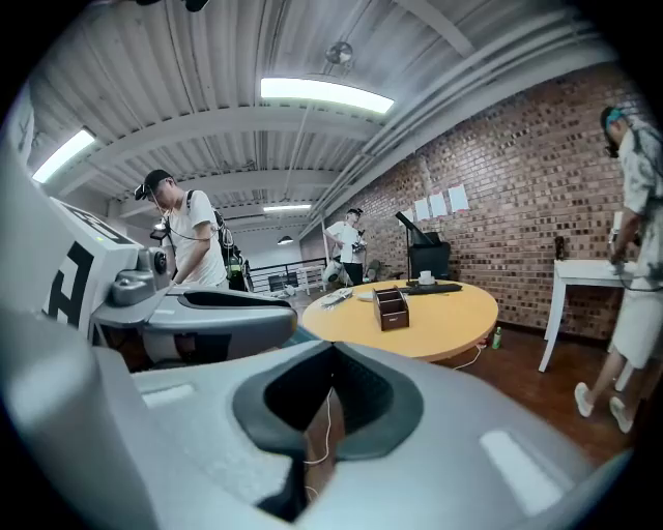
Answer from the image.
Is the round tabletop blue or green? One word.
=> Yellow
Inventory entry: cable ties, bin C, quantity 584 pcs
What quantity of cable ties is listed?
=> 584 pcs
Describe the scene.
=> A wide fisheye view shows an indoor workspace with a brick wall, a corrugated ceiling and bright strip lights. Three people are standing around the room, two of them in white T-shirts and dark caps. A round yellow table holds a brown box and other items, and grey gripper parts fill the foreground.
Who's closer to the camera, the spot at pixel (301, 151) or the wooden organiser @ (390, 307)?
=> the wooden organiser @ (390, 307)
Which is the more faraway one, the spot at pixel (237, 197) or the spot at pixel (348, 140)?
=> the spot at pixel (237, 197)
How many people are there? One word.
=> Three
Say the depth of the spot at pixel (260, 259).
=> approximately 5.21 m
